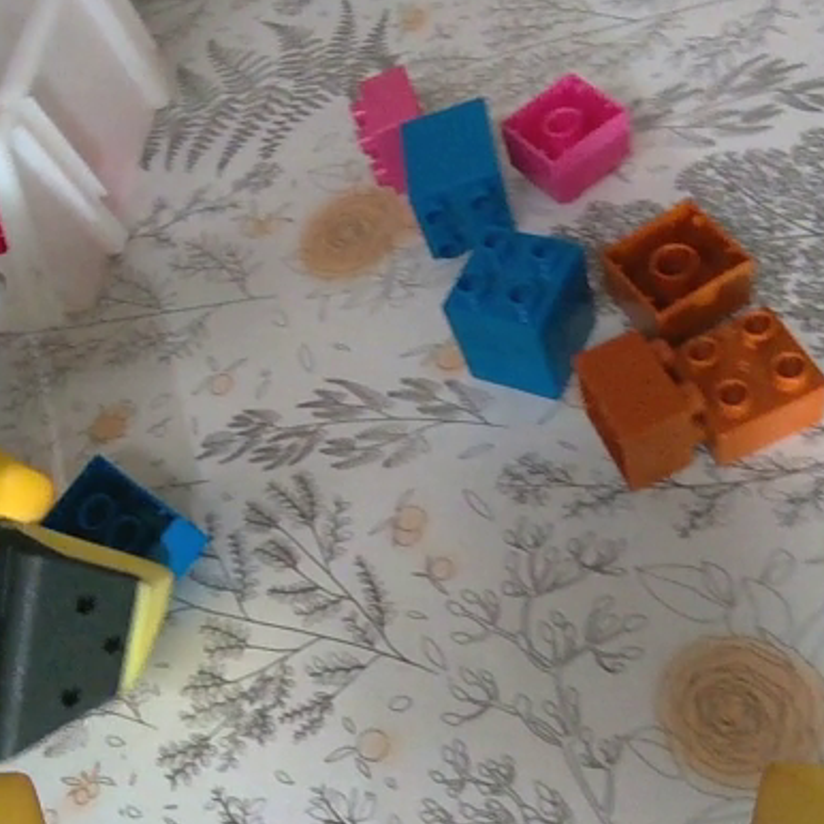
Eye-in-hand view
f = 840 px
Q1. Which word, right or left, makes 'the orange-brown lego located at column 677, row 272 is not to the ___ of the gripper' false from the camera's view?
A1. Right

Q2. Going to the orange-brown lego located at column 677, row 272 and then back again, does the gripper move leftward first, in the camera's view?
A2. No

